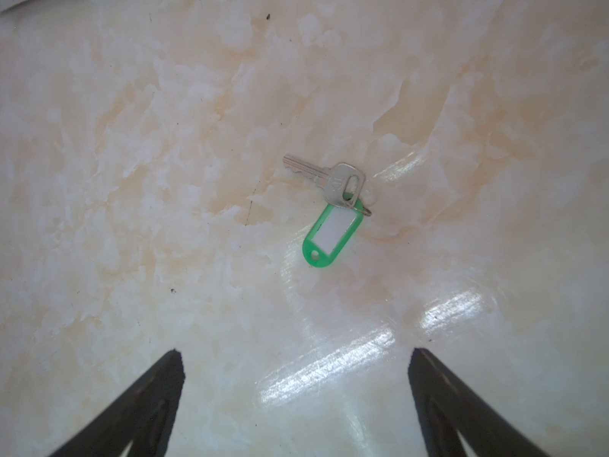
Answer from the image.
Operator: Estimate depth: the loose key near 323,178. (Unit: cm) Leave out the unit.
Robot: 16.0
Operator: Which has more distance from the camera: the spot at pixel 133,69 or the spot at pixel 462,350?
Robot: spot at pixel 133,69
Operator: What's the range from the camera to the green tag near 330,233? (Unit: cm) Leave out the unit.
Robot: 16.3
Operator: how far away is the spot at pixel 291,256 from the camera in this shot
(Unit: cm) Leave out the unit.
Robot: 17.1
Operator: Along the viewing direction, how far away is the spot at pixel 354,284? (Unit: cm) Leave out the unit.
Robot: 16.3
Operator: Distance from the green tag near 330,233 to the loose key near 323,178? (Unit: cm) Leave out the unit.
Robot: 3.3
